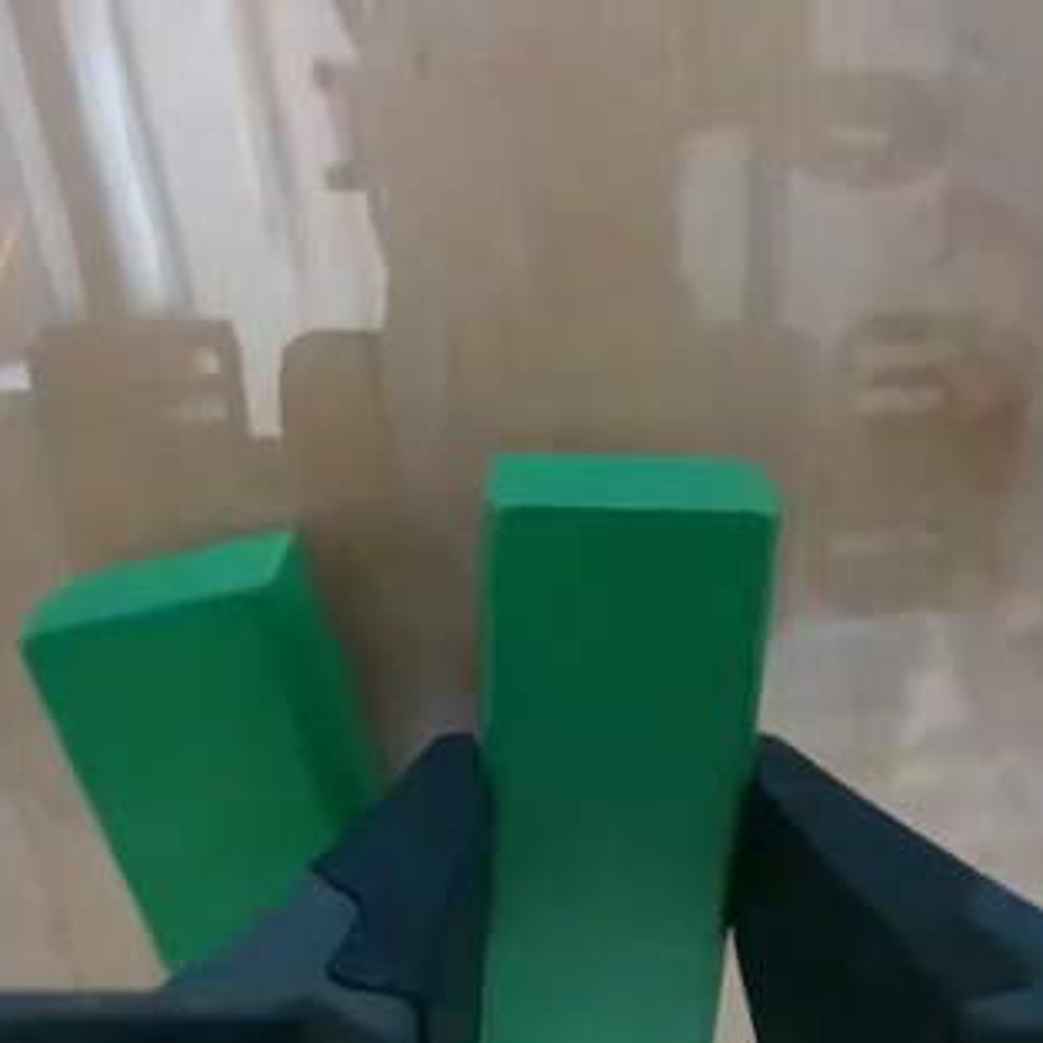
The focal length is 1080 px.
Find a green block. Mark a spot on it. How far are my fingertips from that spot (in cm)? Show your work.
Where the fingertips would meet: pixel (609, 798), depth ≈ 11.0 cm
Green block: pixel (184, 661), depth ≈ 9.6 cm
Ahead = object depth − fingertip depth = 9.6 − 11.0 = -1.4 cm
Right of the fingertips ≈ -3.9 cm
Down from the fingertips ≈ -1.5 cm
Total distance = √(ahead² + right² + down²) = √((-1.4)² + (-3.9)² + (-1.5)²) = 4.4 cm
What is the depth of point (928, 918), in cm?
6.8
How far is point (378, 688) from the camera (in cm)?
12.0
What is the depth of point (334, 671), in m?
0.10
